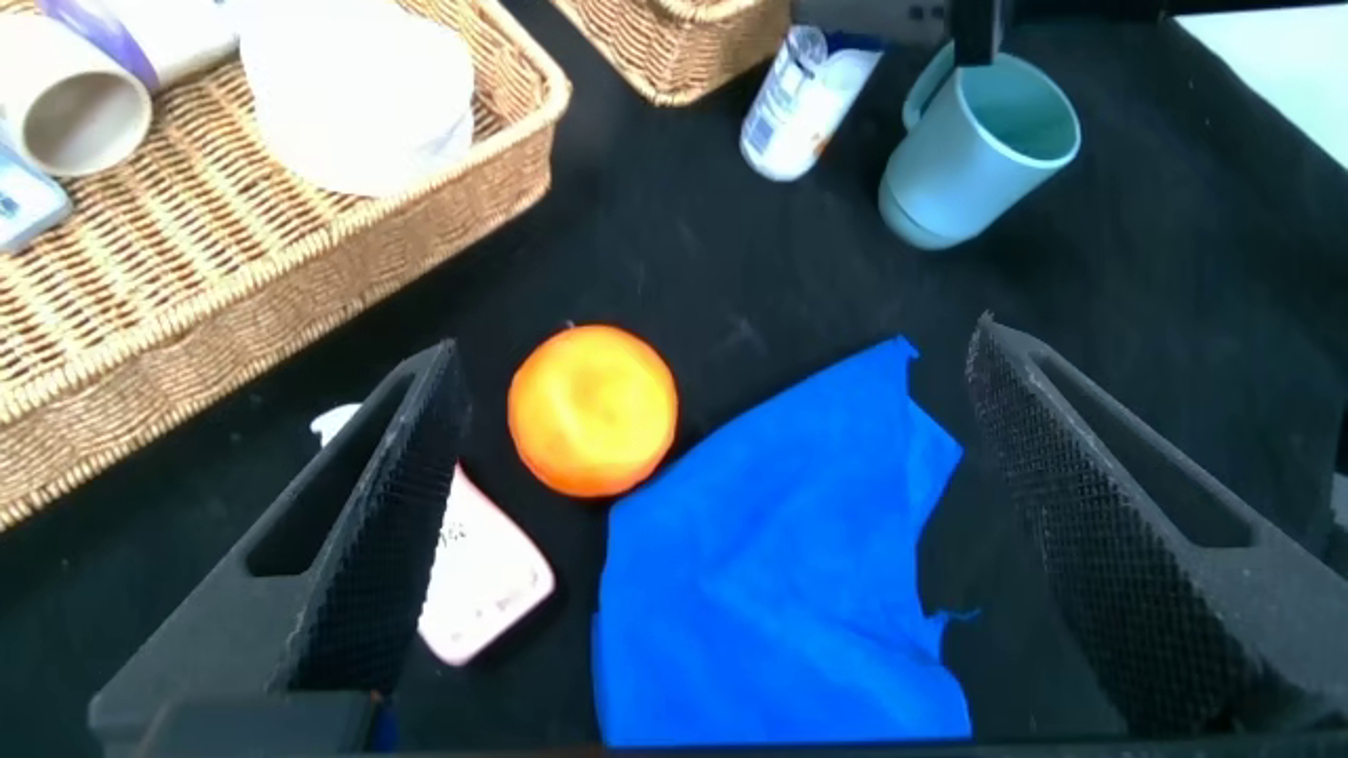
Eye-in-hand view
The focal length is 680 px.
With respect to the picture, does the orange fruit at pixel 592,386 head down or up to reach the blue towel at pixel 769,639?
down

Does the orange fruit at pixel 592,386 stay within the width that fits between gripper fingers opened to 4.9cm?
No

